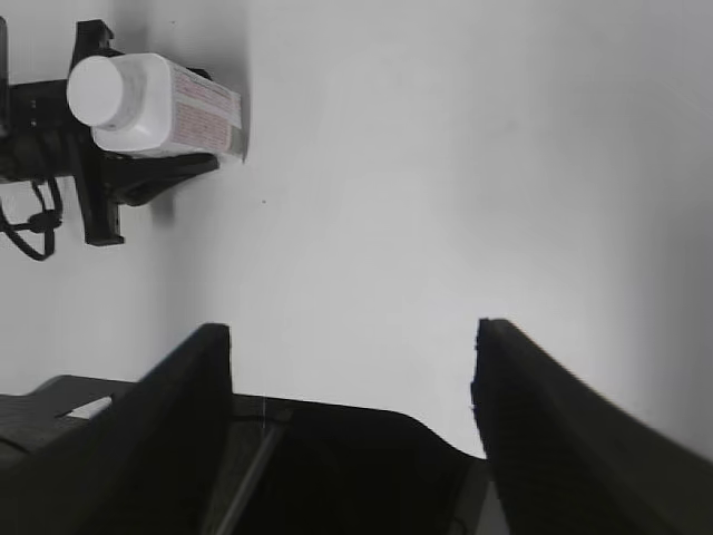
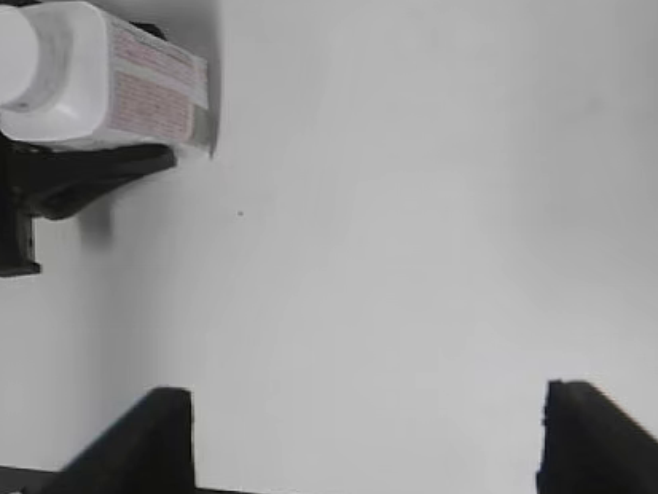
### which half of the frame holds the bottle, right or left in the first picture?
left

